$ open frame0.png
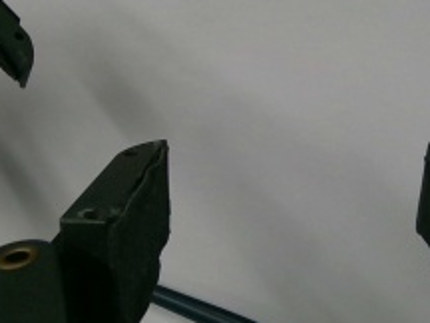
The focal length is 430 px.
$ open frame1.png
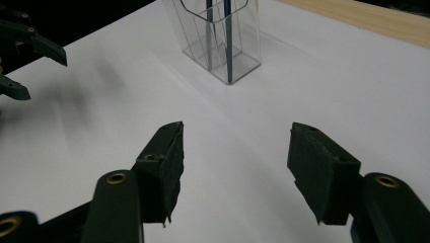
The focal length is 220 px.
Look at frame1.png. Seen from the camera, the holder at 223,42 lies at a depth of 23.8 cm.
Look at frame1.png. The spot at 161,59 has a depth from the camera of 35.9 cm.
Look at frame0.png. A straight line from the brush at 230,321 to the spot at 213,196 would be 6.0 cm long.
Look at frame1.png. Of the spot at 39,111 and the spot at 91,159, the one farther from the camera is the spot at 39,111.
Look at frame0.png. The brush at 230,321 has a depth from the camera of 15.8 cm.
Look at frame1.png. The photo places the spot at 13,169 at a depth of 27.9 cm.
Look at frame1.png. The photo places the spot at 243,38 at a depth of 24.9 cm.
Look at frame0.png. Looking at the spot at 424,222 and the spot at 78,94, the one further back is the spot at 78,94.
